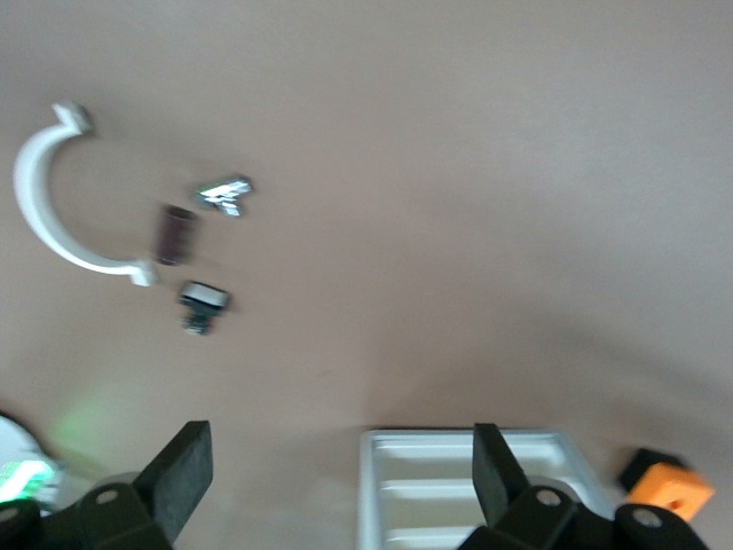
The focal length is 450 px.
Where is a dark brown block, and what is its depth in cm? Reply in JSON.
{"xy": [174, 234], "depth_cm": 48.8}
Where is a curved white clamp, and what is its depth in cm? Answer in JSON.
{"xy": [33, 193], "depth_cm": 47.0}
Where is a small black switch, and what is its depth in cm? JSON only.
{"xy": [203, 305], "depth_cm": 51.1}
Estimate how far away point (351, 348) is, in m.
0.574
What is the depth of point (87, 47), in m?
0.429
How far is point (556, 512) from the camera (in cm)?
10.0
